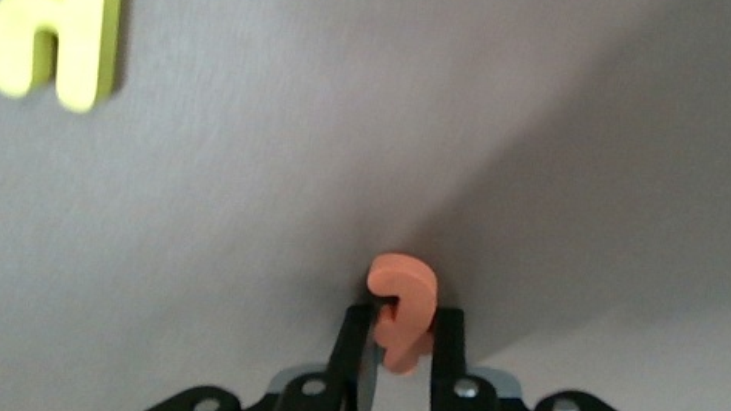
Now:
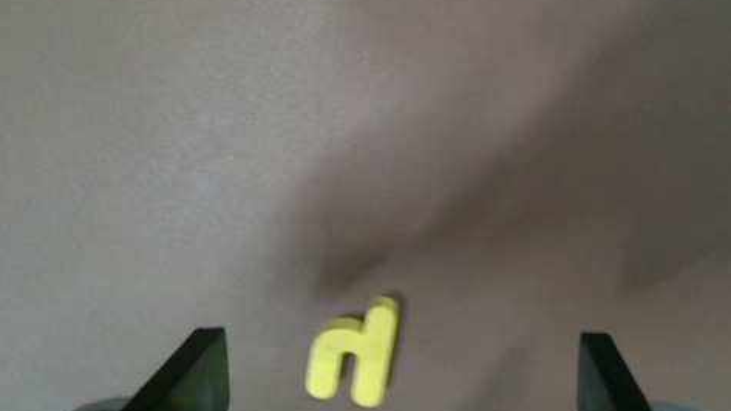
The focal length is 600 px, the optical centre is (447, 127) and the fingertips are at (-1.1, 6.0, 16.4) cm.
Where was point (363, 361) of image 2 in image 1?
[67, 40]
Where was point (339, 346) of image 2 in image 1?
[33, 16]
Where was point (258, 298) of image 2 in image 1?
out of view
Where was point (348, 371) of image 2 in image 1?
[55, 58]
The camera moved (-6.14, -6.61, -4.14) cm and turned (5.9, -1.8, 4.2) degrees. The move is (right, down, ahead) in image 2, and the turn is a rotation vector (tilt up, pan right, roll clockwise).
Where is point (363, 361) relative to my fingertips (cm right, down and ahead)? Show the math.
In image 1: (67, 40)
Lens distortion: small
With the camera's turn undone = (67, 40) rotated by (-5.9, 1.8, -4.2) degrees = (93, 130)
Disparity in x = 93 - 363 = -270 px
Pixels from centre = 93 - 447 = -354 px
Depth = (focal length · move right - pixels from centre · move ahead) / disparity = (600 · (-6.14) - (-354) · (-4.14)) / (-270) = (-3684 - 1465.56) / (-270) = -5149.56 / (-270) = 19.1 cm
Right of the camera = (x - centre x) · depth / focal length = (363 - 447) · 19.1 / 600 = -2.7 cm
Down from the camera = (y - centre y) · depth / focal length = (361 - 127) · 19.1 / 600 = 7.4 cm
Offset = (right, down, depth) - fingertips = (-2.7, 7.4, 19.1) - (-1.1, 6.0, 16.4) = (-1.6, 1.4, 2.7) cm
Between the fingers? no
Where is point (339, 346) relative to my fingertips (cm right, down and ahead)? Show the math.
In image 1: (33, 16)
Lens distortion: small
With the camera's turn undone = (33, 16) rotated by (-5.9, 1.8, -4.2) degrees = (60, 109)
Disparity in x = 60 - 339 = -279 px
Pixels from centre = 60 - 447 = -387 px
Depth = (focal length · move right - pixels from centre · move ahead) / disparity = (600 · (-6.14) - (-387) · (-4.14)) / (-279) = (-3684 - 1602.18) / (-279) = -5286.18 / (-279) = 18.9 cm
Right of the camera = (x - centre x) · depth / focal length = (339 - 447) · 18.9 / 600 = -3.4 cm
Down from the camera = (y - centre y) · depth / focal length = (346 - 127) · 18.9 / 600 = 6.9 cm
Offset = (right, down, depth) - fingertips = (-3.4, 6.9, 18.9) - (-1.1, 6.0, 16.4) = (-2.3, 0.9, 2.5) cm
Between the fingers? no
